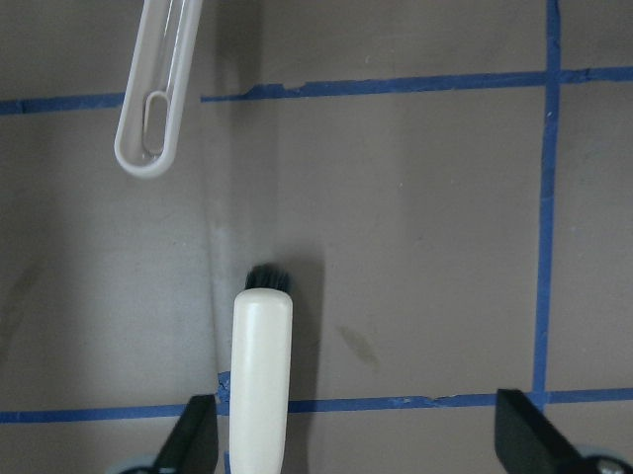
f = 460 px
Question: Fingertips to the brush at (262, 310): how far? No need to be exact.
Answer: 16 cm

